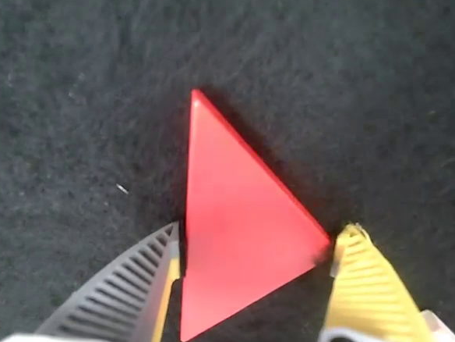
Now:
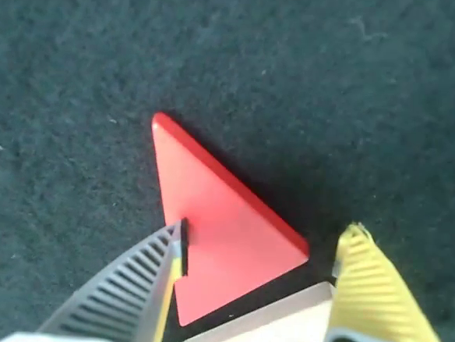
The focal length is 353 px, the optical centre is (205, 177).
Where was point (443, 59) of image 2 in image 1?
out of view
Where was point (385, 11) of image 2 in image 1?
out of view
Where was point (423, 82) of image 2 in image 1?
out of view
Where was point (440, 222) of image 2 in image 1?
out of view
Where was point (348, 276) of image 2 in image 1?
on the gripper
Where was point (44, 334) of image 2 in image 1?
on the gripper
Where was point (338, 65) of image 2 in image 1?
out of view
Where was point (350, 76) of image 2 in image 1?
out of view
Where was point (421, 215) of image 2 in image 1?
out of view
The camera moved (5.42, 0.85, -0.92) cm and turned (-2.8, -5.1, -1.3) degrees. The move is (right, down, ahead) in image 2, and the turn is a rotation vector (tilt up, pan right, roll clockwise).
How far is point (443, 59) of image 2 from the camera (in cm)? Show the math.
In image 1: out of view, so can't triangulate
Depth ≈ 8.6 cm
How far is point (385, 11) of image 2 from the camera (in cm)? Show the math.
In image 1: out of view, so can't triangulate
Depth ≈ 8.2 cm
